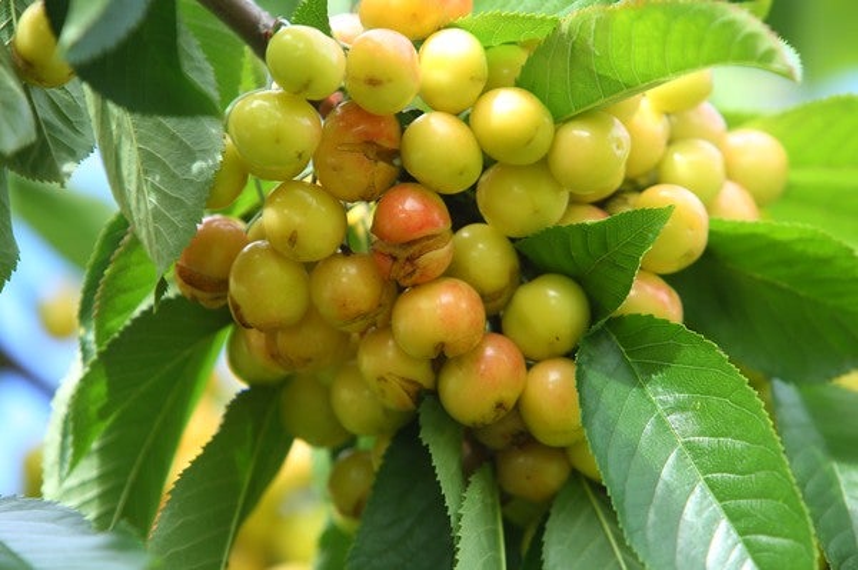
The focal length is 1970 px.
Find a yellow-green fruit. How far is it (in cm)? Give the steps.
Position in the image: (273, 133)
Edges: (235, 102), (309, 160)
Size in pixels = √((309 - 235)² + (160 - 102)²) = 94 px
Real size ≈ 2.1 cm
Distance from the camera = focal length × real size / size in pixels = 1970 × 2.1 / 94 = 44.0 cm
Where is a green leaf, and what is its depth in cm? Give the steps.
Position in the image: (135, 415)
Edges: (83, 512), (189, 303)
Size in pixels = √((189 - 83)² + (512 - 303)²) = 234 px
Real size ≈ 5.9 cm
Distance from the camera = focal length × real size / size in pixels = 1970 × 5.9 / 234 = 49.7 cm
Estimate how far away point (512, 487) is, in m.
0.47
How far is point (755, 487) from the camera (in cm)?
41.2
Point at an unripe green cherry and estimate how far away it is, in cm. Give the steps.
Position in the image: (358, 153)
Edges: (351, 200), (363, 109)
Size in pixels = √((363 - 351)² + (200 - 109)²) = 92 px
Real size ≈ 2.0 cm
Distance from the camera = focal length × real size / size in pixels = 1970 × 2.0 / 92 = 42.8 cm
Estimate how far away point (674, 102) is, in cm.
49.4
